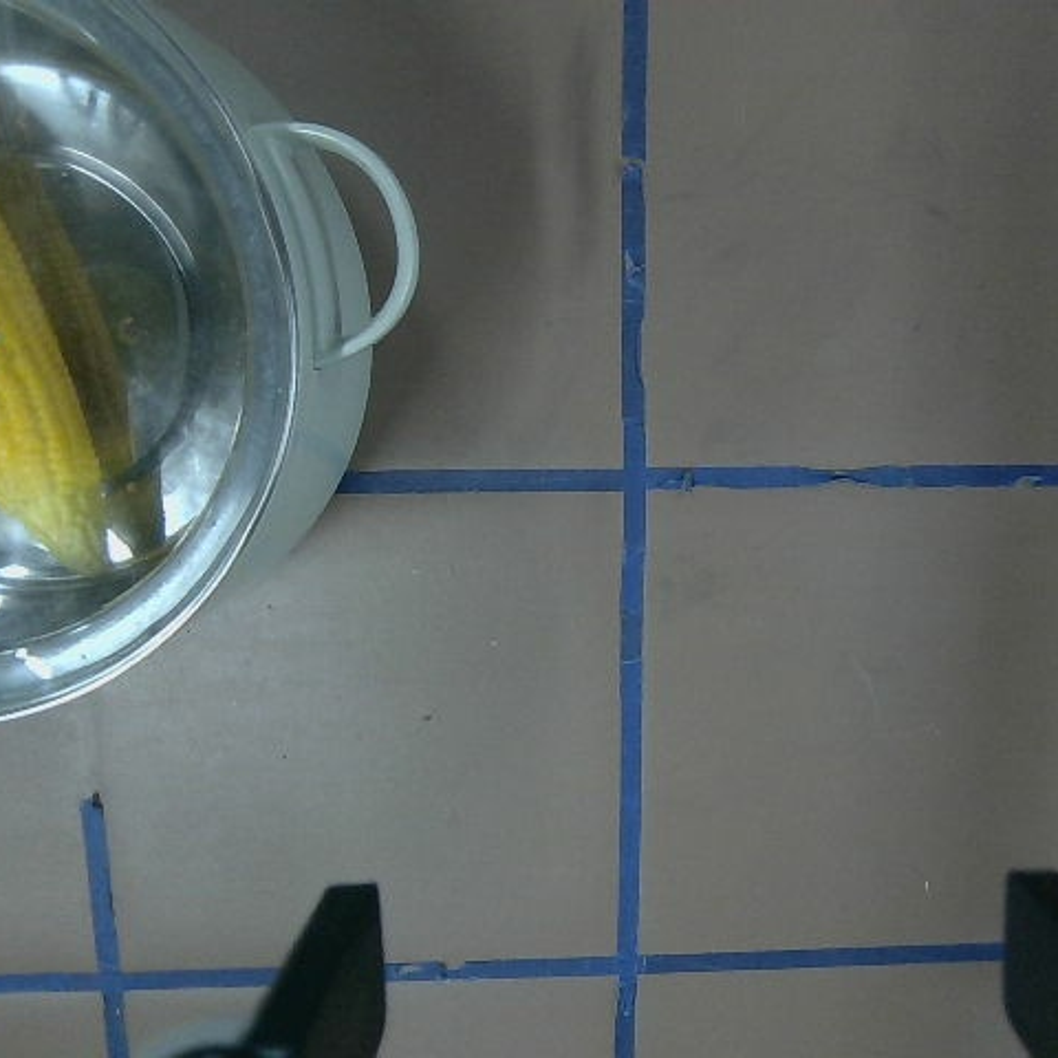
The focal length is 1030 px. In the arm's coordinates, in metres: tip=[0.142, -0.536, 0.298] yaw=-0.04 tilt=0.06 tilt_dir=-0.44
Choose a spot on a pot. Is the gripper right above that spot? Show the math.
Pot: pixel (331, 419)
Spot straight below the gripper: (599, 568)
Error right in the image ≈ -0.094 m
Error up in the image ≈ 0.070 m
Image right, in the arm's axes = (cos(yaw), sin(yaw)) = (cos(-0.04), sin(-0.04)) = (0.999, -0.040)
Image up, in the arm's axes = (-sin(yaw), cos(yaw)) = (0.040, 0.999)
Move = error right × image right + error up × image up = -0.094 × (0.999, -0.040) + 0.070 × (0.040, 0.999) = (-0.091, 0.074) m
Goal = tip + move = (0.142, -0.536) + (-0.091, 0.074) = (0.051, -0.462) m
Length of the move = √((-0.091)² + 0.074²) = 0.117 m
Lined up (within 0.02 m)? 0.117 ≥ 0.02, so no
